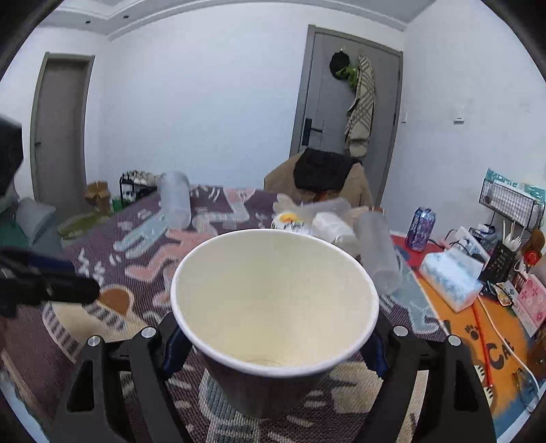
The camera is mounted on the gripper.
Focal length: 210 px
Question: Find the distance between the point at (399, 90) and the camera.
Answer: 1.29 m

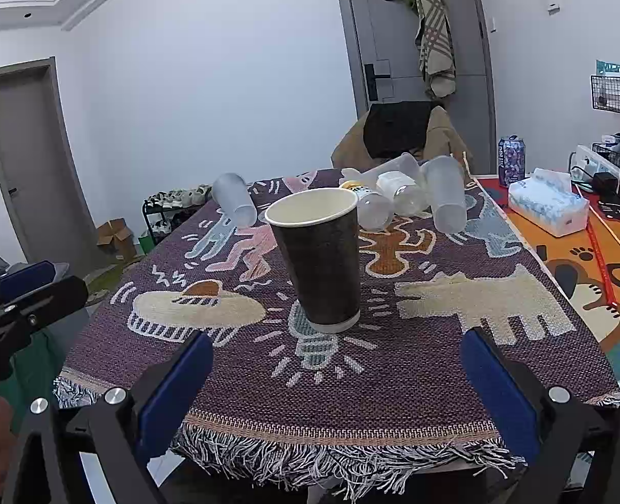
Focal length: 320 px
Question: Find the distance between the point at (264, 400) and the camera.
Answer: 0.27 m

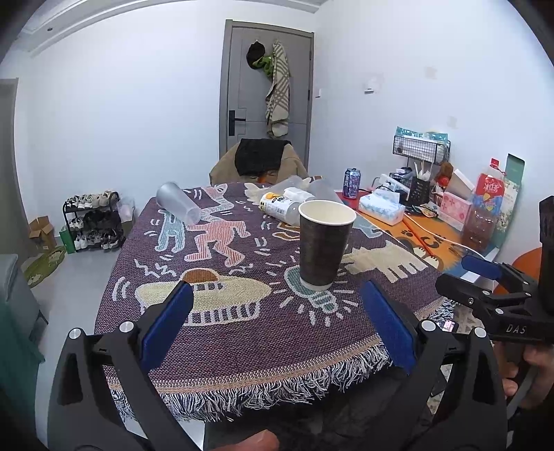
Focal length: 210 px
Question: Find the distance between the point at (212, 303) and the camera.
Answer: 0.31 m

